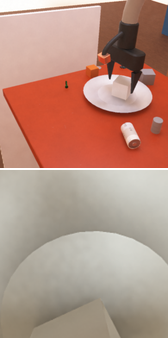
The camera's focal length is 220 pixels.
Question: how far the plate at pixel (114, 251) from the spot at pixel (96, 176)
Report lengths in inches. Reply in plain English.
Answer: Going straight from the plate at pixel (114, 251) to the spot at pixel (96, 176) covers 1.8 inches.

Question: Compute the depth of the spot at pixel (75, 171) in camera coordinates. Report lengths in inches. Reply in plain English.
Answer: Relative to the camera, the spot at pixel (75, 171) sits at a depth of 4.9 inches.

Question: Where along the depth axis is the spot at pixel (58, 329), counting from the camera? Report lengths in inches. Reply in plain English.
Answer: By my estimate, the spot at pixel (58, 329) is 5.0 inches from the camera.

